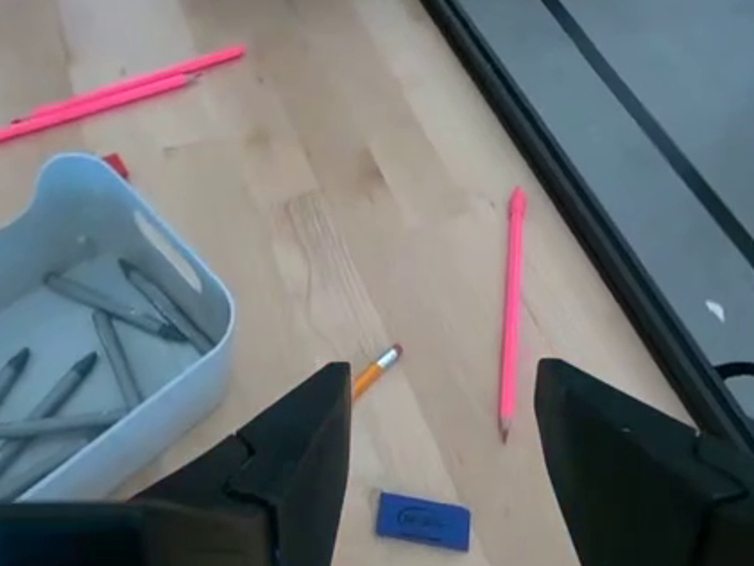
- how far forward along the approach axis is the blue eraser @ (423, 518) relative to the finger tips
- roughly 14.0 centimeters
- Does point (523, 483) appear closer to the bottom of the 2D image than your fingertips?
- yes
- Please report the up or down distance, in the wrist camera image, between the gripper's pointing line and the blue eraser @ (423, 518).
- down: 16.2 centimeters
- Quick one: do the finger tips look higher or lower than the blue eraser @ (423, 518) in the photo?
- higher
